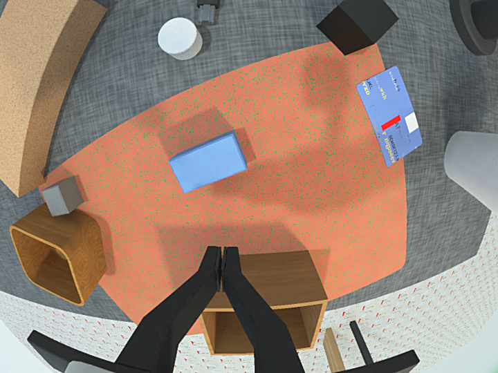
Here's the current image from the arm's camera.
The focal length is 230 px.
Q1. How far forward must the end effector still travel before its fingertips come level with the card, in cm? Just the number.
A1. 9.1

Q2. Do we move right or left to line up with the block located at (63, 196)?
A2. left

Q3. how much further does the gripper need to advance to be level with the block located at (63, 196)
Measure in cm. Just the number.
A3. 6.3

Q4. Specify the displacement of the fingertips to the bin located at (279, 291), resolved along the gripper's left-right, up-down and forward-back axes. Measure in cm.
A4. right: 4.0, down: 6.6, forward: 3.9

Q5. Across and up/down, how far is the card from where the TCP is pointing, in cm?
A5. right: 14.9, up: 7.9

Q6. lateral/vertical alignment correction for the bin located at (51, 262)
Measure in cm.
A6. left: 24.7, down: 9.1

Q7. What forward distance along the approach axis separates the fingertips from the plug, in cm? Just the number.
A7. 7.7

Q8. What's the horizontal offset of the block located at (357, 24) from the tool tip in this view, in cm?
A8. right: 8.5

